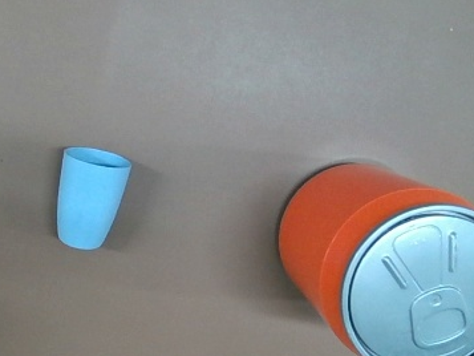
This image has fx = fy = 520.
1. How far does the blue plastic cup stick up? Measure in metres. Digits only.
0.067
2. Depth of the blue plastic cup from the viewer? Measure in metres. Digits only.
0.568
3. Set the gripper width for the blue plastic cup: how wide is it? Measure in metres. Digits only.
0.071
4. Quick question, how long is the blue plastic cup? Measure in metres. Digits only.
0.120
